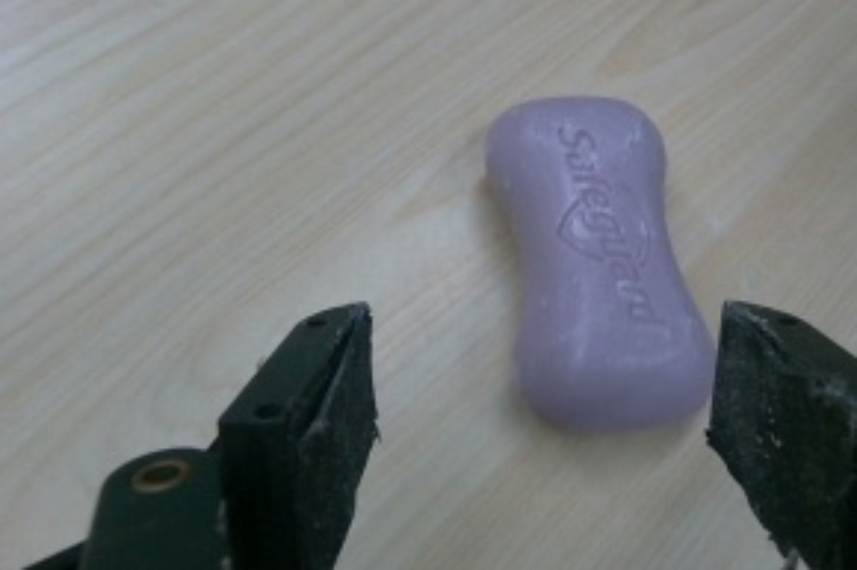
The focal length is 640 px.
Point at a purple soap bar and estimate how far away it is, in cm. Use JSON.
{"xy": [616, 347], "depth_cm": 14.9}
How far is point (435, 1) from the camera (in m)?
0.221
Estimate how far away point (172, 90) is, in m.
0.193
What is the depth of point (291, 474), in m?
0.068
